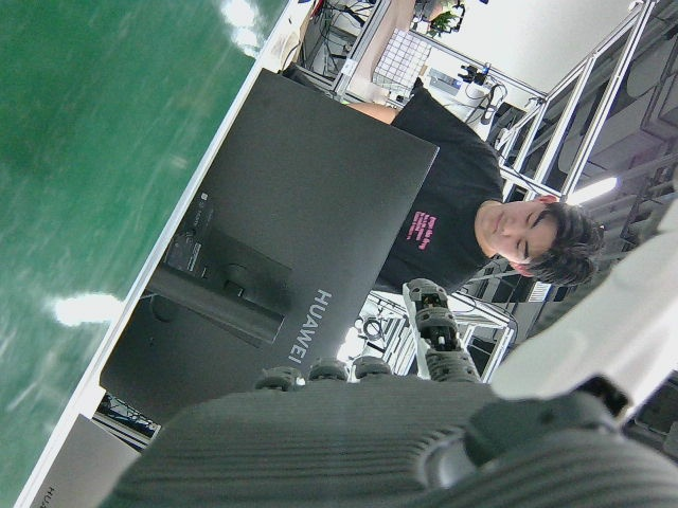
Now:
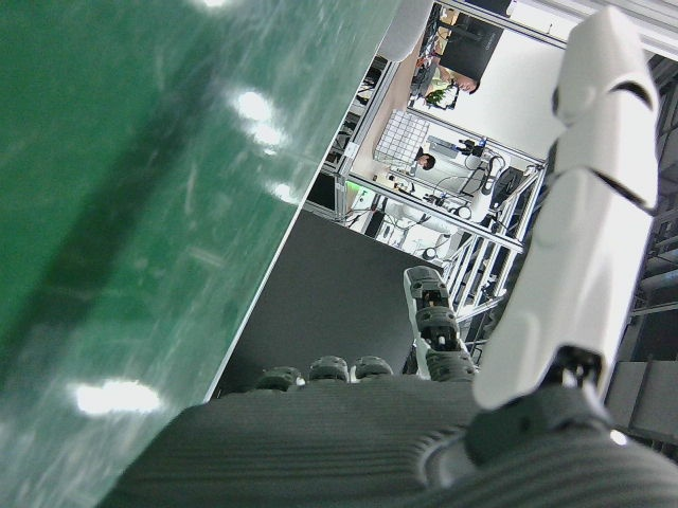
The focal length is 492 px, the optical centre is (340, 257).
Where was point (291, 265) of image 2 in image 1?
[281, 138]
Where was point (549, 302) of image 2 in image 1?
moved
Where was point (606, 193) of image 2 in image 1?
out of view
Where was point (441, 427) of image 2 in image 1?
on the gripper
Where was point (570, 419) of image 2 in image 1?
on the gripper
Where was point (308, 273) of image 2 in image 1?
[298, 147]
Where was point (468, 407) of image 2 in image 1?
on the gripper
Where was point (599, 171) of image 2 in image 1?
out of view
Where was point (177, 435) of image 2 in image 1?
on the gripper
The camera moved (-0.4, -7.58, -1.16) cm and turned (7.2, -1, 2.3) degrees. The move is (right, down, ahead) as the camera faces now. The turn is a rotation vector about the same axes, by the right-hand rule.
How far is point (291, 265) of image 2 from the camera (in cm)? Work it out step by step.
Match in image 1: (281, 138)
Lens distortion: small
Without the rotation = (281, 138) rotated by (-7.2, 1, -2.3) degrees = (287, 204)
Parallax in y = 204 - 265 = -61 px
Pixels from centre = 204 - 257 = -53 px
Depth = (focal length * move down - pixels from centre * move ahead) / parallax = (492 * (-7.58) - (-53) * (-1.16)) / (-61) = (-3729.36 - 61.48) / (-61) = -3790.84 / (-61) = 62.1 cm
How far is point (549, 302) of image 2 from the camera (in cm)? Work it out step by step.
Match in image 1: it moved, so can't triangulate
Depth by eye ≈ 7.1 cm
